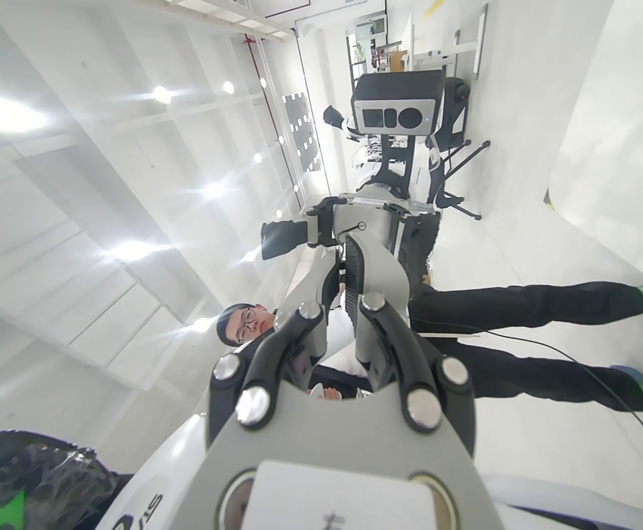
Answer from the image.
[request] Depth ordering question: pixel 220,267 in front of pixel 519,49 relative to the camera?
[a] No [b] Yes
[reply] [a]
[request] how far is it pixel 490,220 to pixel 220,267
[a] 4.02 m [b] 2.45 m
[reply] [a]
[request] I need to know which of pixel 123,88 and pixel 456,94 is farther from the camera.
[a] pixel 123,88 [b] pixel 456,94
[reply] [a]
